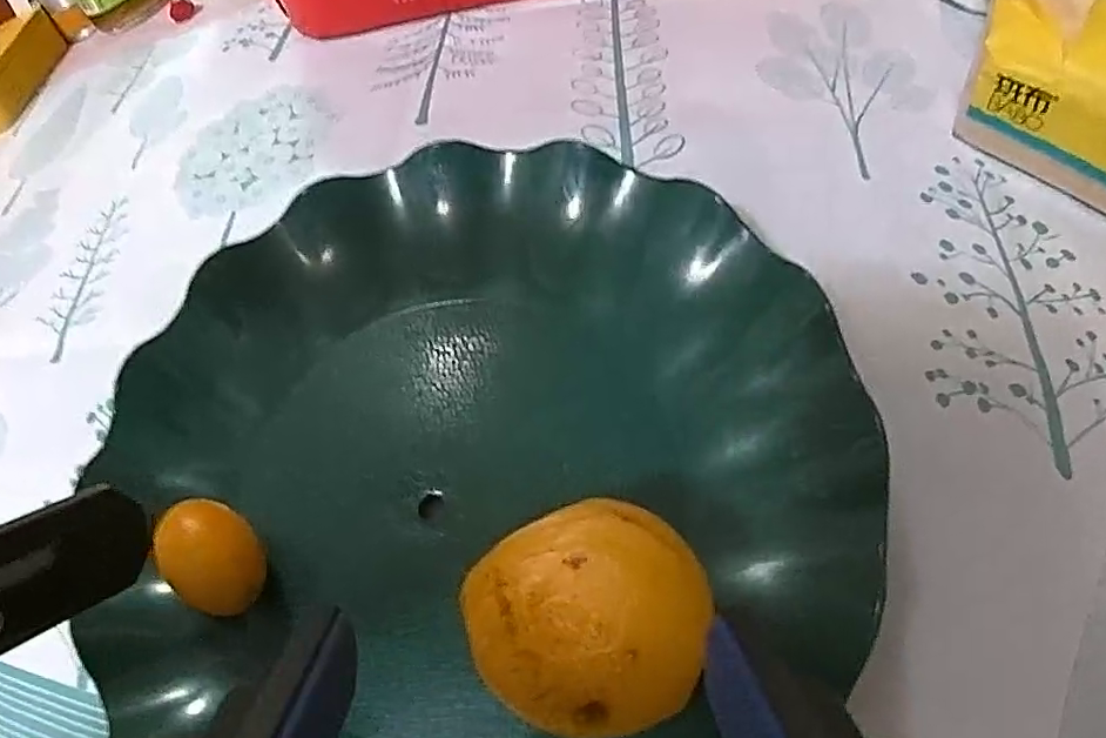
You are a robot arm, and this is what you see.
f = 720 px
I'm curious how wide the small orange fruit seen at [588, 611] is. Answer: 5.1 cm
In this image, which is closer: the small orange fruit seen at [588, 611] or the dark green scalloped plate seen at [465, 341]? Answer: The small orange fruit
